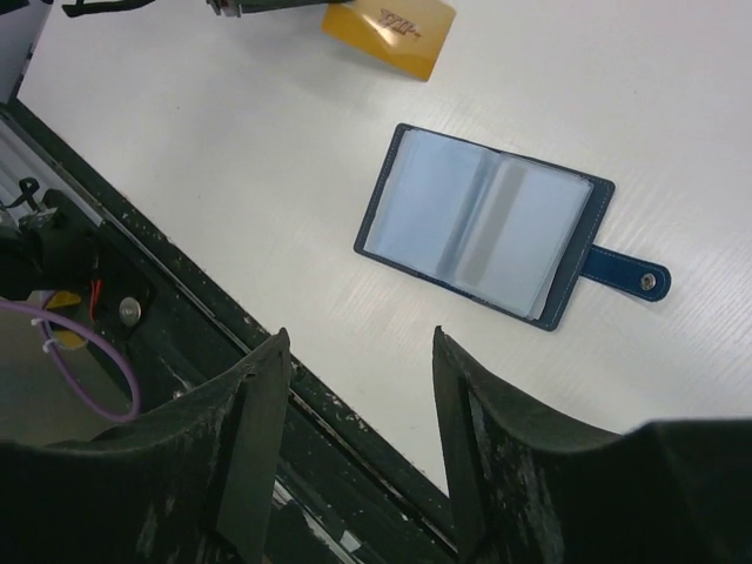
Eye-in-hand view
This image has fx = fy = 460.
In the direction the gripper is pointing, how far off is the tan-gold credit card? About 281 mm.
What's the horizontal offset of the tan-gold credit card from the tool tip in this view? Right: 26 mm.
